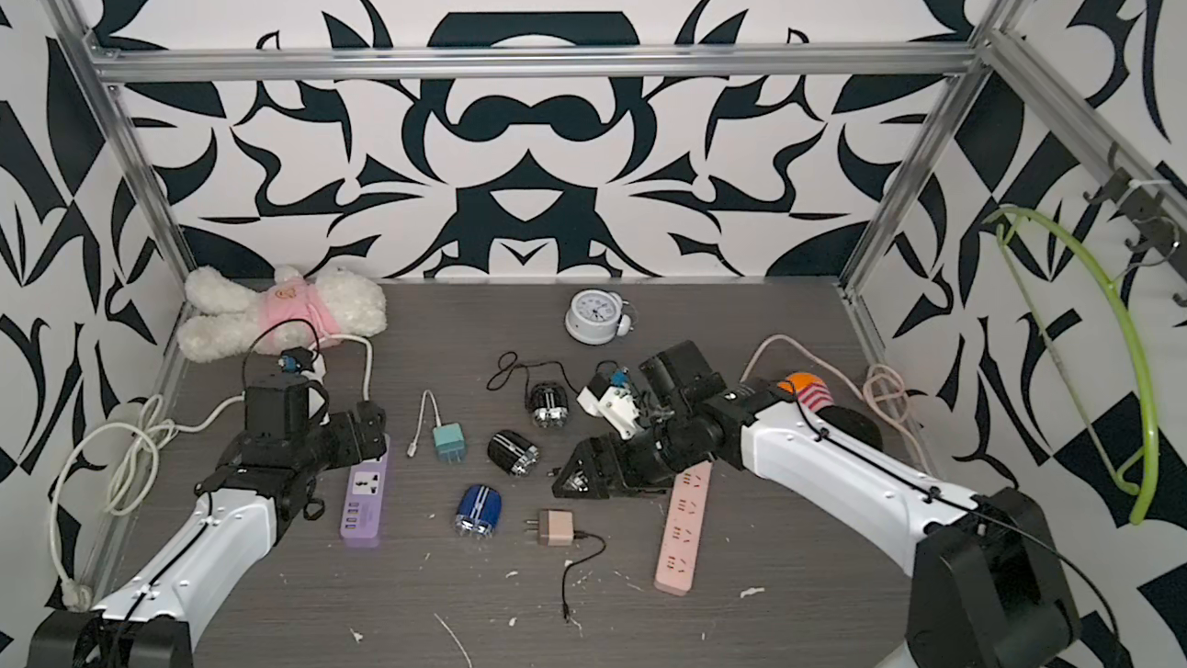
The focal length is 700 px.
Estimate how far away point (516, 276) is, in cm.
125.9
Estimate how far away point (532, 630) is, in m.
0.85
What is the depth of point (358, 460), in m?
0.80
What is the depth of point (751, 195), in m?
1.14
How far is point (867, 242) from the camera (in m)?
1.18
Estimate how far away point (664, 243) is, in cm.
121.0
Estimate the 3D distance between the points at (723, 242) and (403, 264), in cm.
56.2
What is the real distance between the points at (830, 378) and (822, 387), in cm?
3.2
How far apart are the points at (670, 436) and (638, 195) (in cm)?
52.6
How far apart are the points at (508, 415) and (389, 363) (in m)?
0.20
